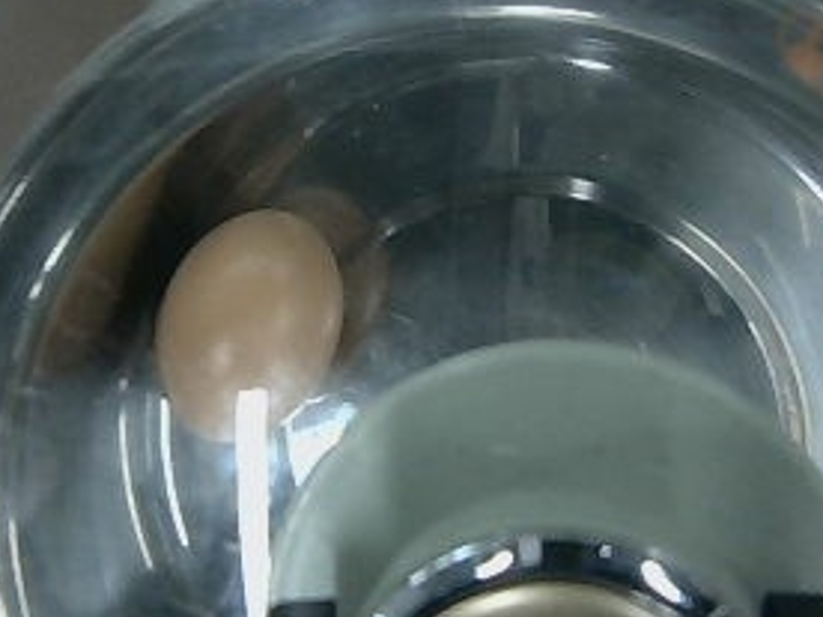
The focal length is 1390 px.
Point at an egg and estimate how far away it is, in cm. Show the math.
Location: (248, 323)
Opposite edges: (156, 357), (340, 288)
Apparent span = √((340 - 156)² + (357 - 288)²) = 197 px
Actual span ≈ 4.0 cm
Distance = focal length · actual span / apparent span = 1390 · 4.0 / 197 = 28.2 cm
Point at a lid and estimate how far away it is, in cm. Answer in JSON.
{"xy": [812, 266], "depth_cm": 27.6}
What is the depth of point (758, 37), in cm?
24.9
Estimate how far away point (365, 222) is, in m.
0.28
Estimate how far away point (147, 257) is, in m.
0.27
